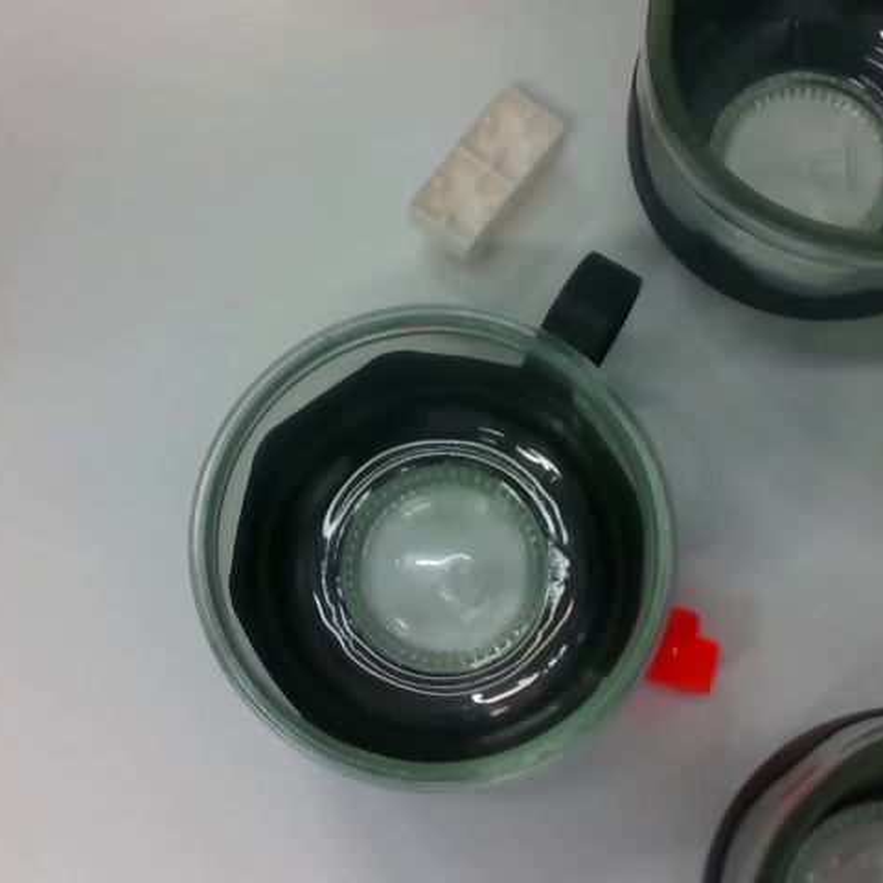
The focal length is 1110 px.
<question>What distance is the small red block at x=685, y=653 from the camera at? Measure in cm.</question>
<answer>The depth of the small red block at x=685, y=653 is 20.6cm.</answer>
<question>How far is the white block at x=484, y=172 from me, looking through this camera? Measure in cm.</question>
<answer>In this image, the depth of the white block at x=484, y=172 is roughly 22.9cm.</answer>
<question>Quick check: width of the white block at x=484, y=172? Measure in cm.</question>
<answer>Edge to edge, the white block at x=484, y=172 spans 1.8cm.</answer>
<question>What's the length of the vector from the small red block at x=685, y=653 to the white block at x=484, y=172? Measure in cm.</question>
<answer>From the small red block at x=685, y=653 to the white block at x=484, y=172 it is 10.4cm.</answer>
